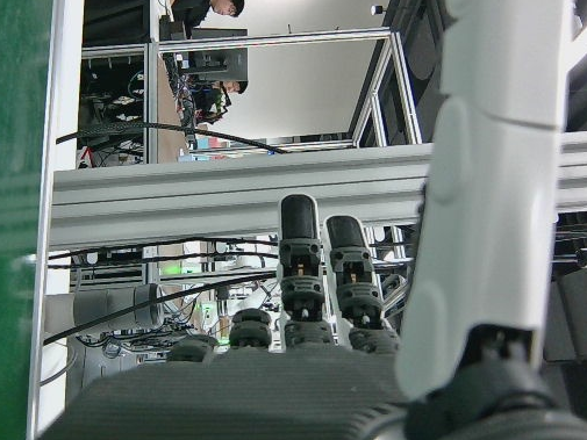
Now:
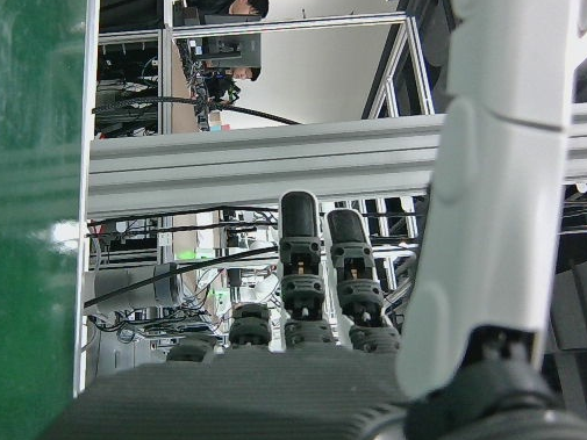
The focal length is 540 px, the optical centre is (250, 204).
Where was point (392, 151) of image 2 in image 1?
[367, 182]
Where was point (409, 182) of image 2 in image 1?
[384, 213]
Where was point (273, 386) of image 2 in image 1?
on the gripper
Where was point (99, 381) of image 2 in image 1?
on the gripper
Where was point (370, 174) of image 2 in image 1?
[345, 205]
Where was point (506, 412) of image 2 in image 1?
on the gripper
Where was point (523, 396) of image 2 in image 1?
on the gripper
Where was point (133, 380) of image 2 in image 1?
on the gripper
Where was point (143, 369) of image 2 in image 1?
on the gripper
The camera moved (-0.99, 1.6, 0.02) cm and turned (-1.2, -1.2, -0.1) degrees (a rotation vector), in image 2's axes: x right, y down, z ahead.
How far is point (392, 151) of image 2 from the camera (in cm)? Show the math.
In image 1: (367, 182)
Lens distortion: small
Corrected for the turn = (367, 182) rotated by (1.2, 1.2, 0.1) degrees = (379, 171)
Shift in y = 171 - 151 = 20 px
Pixels from centre = 171 - 204 = -33 px
Depth = (focal length * move down - pixels from centre * move ahead) / shift = (540 * 1.6 - (-33) * 0.02) / 20 = (864 - (-0.66)) / 20 = 864.66 / 20 = 43.2 cm
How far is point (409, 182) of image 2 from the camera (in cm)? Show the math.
In image 1: (384, 213)
Lens distortion: small
Corrected for the turn = (384, 213) rotated by (1.2, 1.2, 0.1) degrees = (396, 202)
Shift in y = 202 - 182 = 20 px
Pixels from centre = 202 - 204 = -2 px
Depth = (focal length * move down - pixels from centre * move ahead) / shift = (540 * 1.6 - (-2) * 0.02) / 20 = (864 - (-0.04)) / 20 = 864.04 / 20 = 43.2 cm
